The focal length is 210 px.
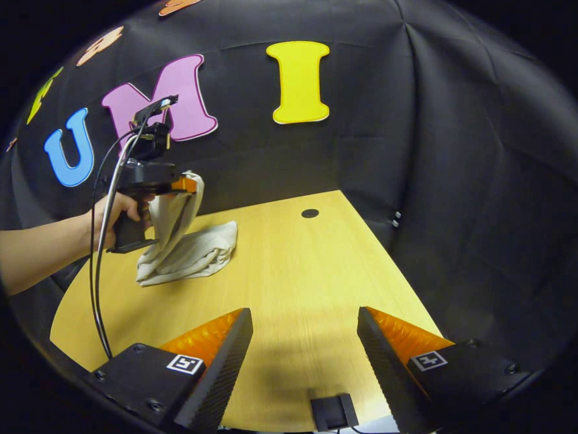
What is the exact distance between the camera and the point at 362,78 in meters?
0.468

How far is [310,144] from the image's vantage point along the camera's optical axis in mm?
609

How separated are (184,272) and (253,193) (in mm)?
368

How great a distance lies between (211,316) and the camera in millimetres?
348

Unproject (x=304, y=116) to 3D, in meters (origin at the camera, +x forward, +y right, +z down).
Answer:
(0.540, 0.039, -0.331)

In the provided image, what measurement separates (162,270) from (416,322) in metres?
0.571

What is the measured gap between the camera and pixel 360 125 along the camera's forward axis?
0.570m

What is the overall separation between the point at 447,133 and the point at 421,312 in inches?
20.72

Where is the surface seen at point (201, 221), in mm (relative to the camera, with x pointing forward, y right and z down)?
(699, -311, 18)

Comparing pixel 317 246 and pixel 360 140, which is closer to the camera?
pixel 317 246

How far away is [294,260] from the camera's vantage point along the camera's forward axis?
1.494 feet

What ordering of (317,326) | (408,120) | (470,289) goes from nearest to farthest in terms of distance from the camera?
(317,326)
(470,289)
(408,120)

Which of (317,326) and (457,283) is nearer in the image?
(317,326)

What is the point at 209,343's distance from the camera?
0.092 m

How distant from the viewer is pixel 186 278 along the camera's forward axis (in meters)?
0.460

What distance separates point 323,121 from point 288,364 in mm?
664

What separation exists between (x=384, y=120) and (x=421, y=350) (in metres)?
0.684

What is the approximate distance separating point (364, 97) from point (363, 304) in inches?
24.47

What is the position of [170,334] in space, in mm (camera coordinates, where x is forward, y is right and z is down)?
(308, -244, 264)

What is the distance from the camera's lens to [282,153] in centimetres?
61.9

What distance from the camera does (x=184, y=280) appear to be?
45.6 cm

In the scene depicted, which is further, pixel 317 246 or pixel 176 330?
pixel 317 246

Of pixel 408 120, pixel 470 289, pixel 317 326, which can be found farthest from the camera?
pixel 408 120
